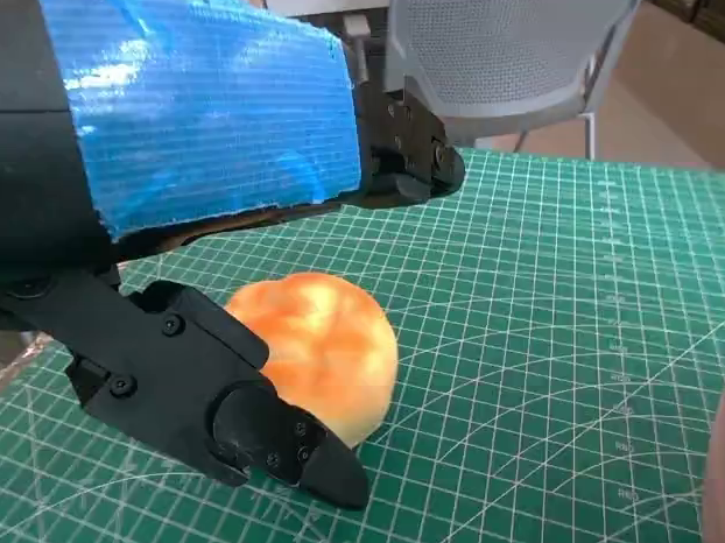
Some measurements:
From the camera's viewpoint, is point <337, 296> closer in than point <724, 245>? (yes/no)
yes
quick q: point <343, 325> under 6.9 cm from the cam? (yes/no)
no
which one is more distant point <402, 48> or point <463, 465>
I'd go with point <402, 48>.
What's the straight distance from point <463, 465> over to point <724, 245>?
Somewhere around 19.0 cm.
Range to point <472, 77>?
83.8 cm from the camera.
What depth would a depth sensor at the camera report for point <44, 210>?
That's 5.3 cm.
